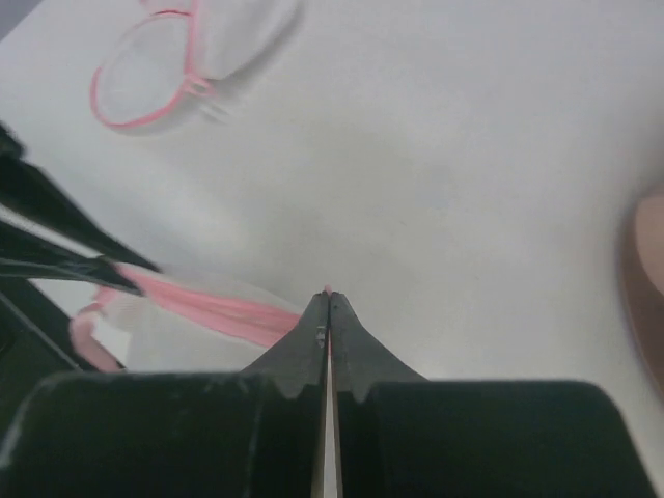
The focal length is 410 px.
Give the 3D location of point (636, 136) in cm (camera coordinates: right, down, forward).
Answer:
(29.3, -11.4, 38.7)

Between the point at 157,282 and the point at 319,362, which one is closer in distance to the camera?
the point at 319,362

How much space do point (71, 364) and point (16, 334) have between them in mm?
72

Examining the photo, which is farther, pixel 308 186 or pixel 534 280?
pixel 308 186

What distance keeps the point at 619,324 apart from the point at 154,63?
56.3cm

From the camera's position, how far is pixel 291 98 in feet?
1.486

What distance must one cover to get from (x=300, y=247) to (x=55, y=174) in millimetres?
309

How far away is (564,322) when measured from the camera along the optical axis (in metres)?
0.347

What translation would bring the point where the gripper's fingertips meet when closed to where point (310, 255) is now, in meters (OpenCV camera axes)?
(-0.020, -0.016, 0.246)

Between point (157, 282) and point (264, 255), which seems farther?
point (264, 255)

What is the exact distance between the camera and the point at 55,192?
0.478ft

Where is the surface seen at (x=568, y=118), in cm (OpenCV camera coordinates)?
(23.6, -13.6, 40.2)

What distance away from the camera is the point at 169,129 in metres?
0.462

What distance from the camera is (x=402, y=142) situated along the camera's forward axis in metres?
0.419

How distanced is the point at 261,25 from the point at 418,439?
19.00 inches

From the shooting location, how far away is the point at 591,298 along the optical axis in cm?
35.0

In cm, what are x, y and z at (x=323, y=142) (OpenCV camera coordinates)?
(-1.1, -11.9, 43.1)

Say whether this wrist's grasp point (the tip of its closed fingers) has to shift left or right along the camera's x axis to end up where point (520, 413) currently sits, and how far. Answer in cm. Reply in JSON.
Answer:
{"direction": "right", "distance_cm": 1.6}

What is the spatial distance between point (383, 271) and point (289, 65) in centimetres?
26.7

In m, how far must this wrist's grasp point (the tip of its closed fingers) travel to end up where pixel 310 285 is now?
0.238

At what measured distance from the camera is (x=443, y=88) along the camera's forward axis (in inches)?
16.97

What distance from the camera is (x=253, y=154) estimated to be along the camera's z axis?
0.438m

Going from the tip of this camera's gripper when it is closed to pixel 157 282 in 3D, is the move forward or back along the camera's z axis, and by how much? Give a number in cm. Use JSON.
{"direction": "forward", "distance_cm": 2.9}

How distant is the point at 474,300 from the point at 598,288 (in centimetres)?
10.6

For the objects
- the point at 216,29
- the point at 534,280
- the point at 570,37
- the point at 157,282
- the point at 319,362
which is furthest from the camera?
the point at 570,37

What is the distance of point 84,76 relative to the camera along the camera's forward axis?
503 millimetres

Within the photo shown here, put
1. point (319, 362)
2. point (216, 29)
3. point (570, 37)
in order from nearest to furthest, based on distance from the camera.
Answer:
point (319, 362) < point (216, 29) < point (570, 37)
